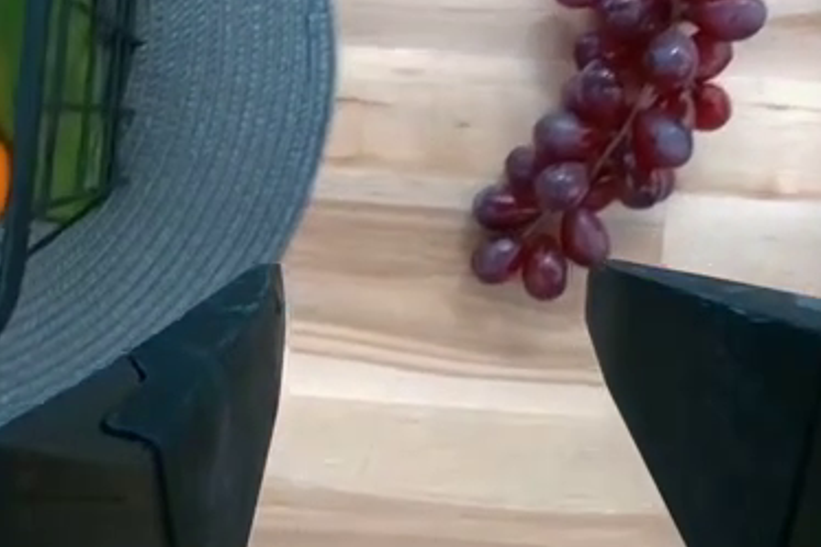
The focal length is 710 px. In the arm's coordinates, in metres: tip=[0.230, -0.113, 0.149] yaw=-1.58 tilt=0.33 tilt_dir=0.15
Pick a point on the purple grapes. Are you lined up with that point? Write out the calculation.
Purple grapes: at (635, 82)
Spot straight below the gripper: (426, 205)
Gap right in the image ≈ 0.070 m
Gap up in the image ≈ 0.045 m
Image right, in the arm's axes = (cos(yaw), sin(yaw)) = (cos(-1.58), sin(-1.58)) = (-0.009, -1.000)
Image up, in the arm's axes = (-sin(yaw), cos(yaw)) = (1.000, -0.009)
Move = gap right × image right + gap up × image up = 0.070 × (-0.009, -1.000) + 0.045 × (1.000, -0.009) = (0.044, -0.070) m
New position = tip + move = (0.230, -0.113) + (0.044, -0.070) = (0.274, -0.183) m
Distance to move = √(0.044² + (-0.070)²) = 0.083 m
Lined up (within 0.02 m)? 0.083 ≥ 0.02, so no
